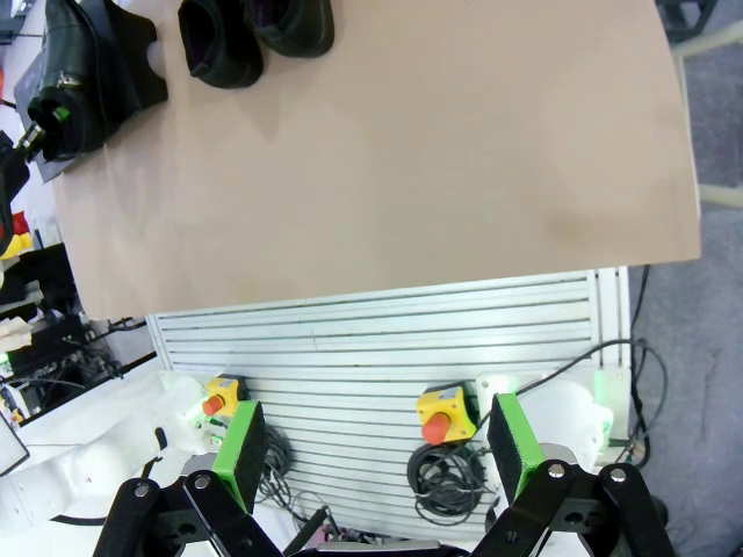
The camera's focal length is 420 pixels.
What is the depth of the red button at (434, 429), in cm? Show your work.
True size: about 4.9 cm
Endpoints: (428, 443), (443, 413)
Size in the image = sqrt((443 - 428)^2 + (443 - 413)^2) = 34 px
Depth = focal length * true size / size in the image = 420 * 4.9 / 34 = 60.5 cm
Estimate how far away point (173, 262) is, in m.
0.668
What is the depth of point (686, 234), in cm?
34.7
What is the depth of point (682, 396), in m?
1.147
